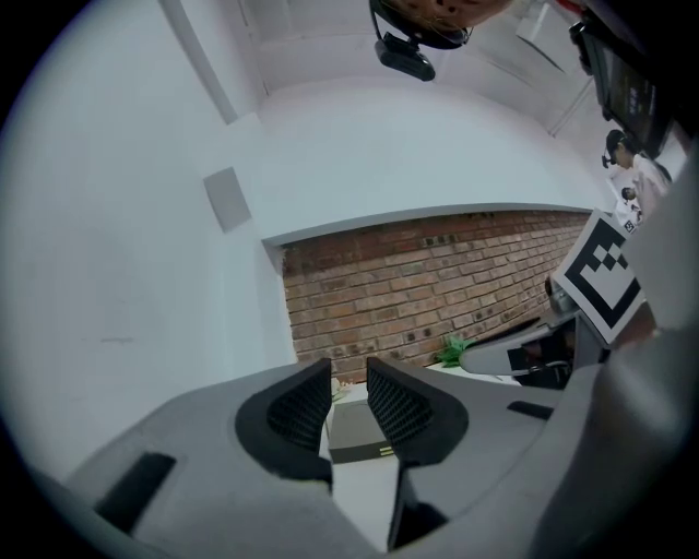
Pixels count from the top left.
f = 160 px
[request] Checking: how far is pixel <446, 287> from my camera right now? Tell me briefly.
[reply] The distance between the lens and pixel <446, 287> is 71.6 centimetres.
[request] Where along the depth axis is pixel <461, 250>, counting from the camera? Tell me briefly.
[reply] The range from the camera to pixel <461, 250> is 75.4 centimetres.
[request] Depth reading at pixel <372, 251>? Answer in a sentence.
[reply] The distance between the camera and pixel <372, 251> comes out to 76.2 centimetres.
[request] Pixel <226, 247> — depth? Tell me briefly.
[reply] The z-distance from the camera to pixel <226, 247> is 55.7 centimetres.
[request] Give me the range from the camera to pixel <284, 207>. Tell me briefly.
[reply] Along the camera's viewing axis, pixel <284, 207> is 64.6 centimetres out.
